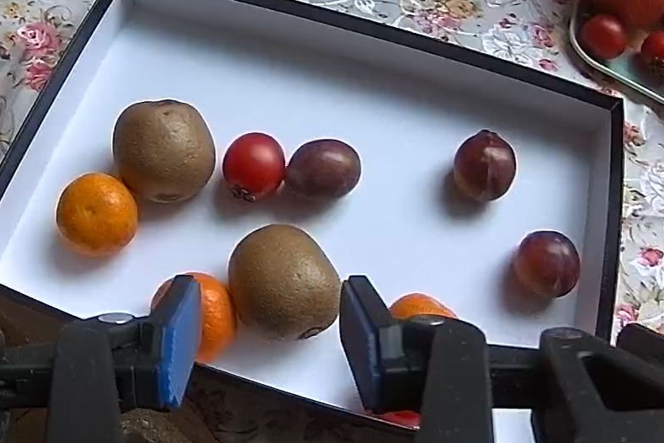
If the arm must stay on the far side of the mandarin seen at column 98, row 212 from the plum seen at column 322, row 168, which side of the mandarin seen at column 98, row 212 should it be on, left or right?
left
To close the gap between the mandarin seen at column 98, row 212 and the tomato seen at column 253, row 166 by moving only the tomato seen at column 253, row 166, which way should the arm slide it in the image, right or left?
left
